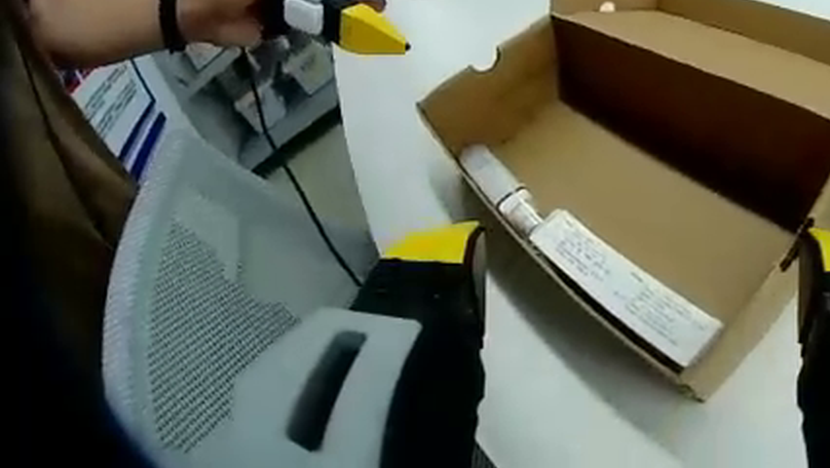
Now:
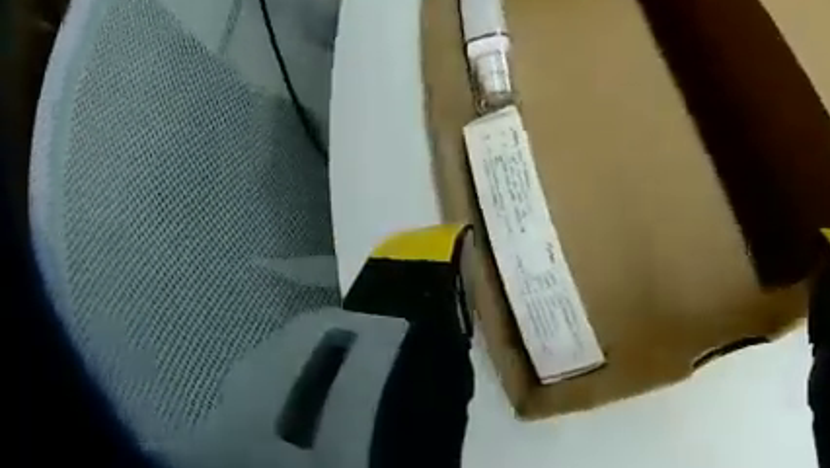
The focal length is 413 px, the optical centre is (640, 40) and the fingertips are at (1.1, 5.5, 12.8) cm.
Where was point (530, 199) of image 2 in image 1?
[602, 252]
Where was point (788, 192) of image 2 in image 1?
[779, 179]
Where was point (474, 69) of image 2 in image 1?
[511, 220]
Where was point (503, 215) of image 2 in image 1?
[588, 272]
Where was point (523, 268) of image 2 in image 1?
[620, 295]
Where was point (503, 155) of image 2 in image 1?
[567, 237]
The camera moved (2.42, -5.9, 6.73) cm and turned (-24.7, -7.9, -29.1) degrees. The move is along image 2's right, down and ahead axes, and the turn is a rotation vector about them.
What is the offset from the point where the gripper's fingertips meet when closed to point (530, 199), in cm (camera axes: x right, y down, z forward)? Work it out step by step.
Match in image 1: (602, 252)
Lens distortion: noticeable, but triangulation still works here
With the camera's turn undone = (602, 252) rotated by (24.7, 7.9, 29.1) degrees = (613, 37)
Parallax in y = 37 - 199 = -162 px
Pixels from centre = 37 - 40 = -3 px
Depth = (focal length * move down - pixels from centre * move ahead) / parallax = (413 * (-5.9) - (-3) * 6.73) / (-162) = (-2436.7 - (-20.19)) / (-162) = -2416.51 / (-162) = 14.9 cm
Right of the camera ≈ -4.3 cm
Down from the camera ≈ 6.2 cm
From the fingertips = (right, down, depth) - fingertips = (-4.3, 6.2, 14.9) - (1.1, 5.5, 12.8) = (-5.4, 0.7, 2.1) cm
Between the fingers? no
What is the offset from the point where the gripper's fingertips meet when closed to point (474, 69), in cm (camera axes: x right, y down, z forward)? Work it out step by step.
Match in image 1: (511, 220)
Lens distortion: too large to triangulate
Estimated depth ≈ 23.0 cm
Right of the camera ≈ -9.8 cm
Down from the camera ≈ 1.7 cm
From the fingertips = (right, down, depth) - fingertips = (-9.8, 1.7, 23.0) - (1.1, 5.5, 12.8) = (-10.9, -3.8, 10.2) cm
Between the fingers? no
